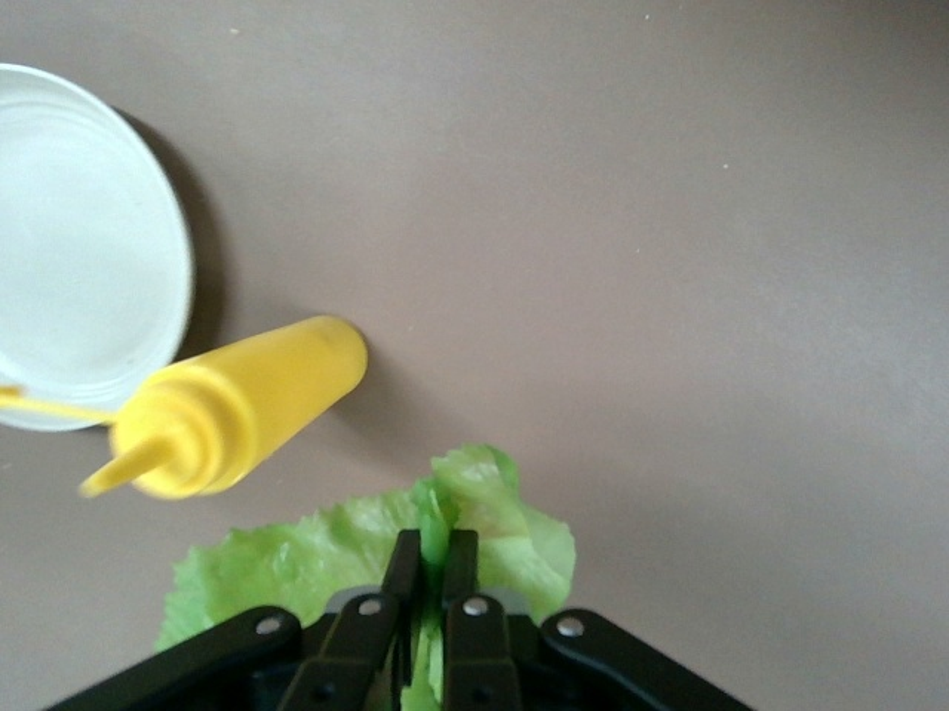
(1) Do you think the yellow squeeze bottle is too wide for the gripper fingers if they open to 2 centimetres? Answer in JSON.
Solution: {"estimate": true}
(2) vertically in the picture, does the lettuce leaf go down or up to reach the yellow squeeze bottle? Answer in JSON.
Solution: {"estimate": "up"}
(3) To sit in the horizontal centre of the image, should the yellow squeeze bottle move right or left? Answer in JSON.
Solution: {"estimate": "right"}
